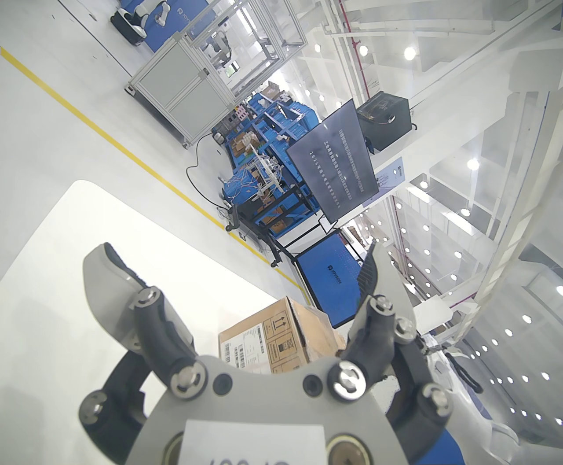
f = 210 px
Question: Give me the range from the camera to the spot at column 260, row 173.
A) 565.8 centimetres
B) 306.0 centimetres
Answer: B)

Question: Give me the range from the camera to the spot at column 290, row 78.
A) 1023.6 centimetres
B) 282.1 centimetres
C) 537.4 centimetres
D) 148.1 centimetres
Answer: C)

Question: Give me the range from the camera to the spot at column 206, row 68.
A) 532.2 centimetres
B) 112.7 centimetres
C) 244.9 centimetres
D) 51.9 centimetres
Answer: C)

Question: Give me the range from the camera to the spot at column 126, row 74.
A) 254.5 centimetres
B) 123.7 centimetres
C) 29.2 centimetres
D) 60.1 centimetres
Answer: A)

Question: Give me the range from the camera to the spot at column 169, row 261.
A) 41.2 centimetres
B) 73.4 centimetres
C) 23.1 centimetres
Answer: A)

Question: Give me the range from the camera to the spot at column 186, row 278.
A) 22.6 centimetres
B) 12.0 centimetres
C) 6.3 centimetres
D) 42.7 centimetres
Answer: D)

